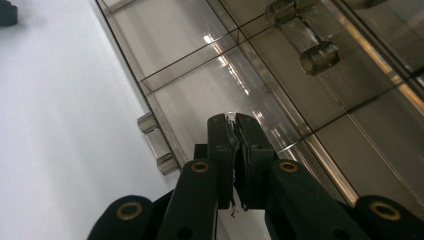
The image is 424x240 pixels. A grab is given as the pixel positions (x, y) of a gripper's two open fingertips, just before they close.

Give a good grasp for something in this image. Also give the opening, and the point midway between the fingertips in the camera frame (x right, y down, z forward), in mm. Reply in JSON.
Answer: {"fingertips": [[136, 158], [190, 126]], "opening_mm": 36, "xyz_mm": [-27, 13, 124]}

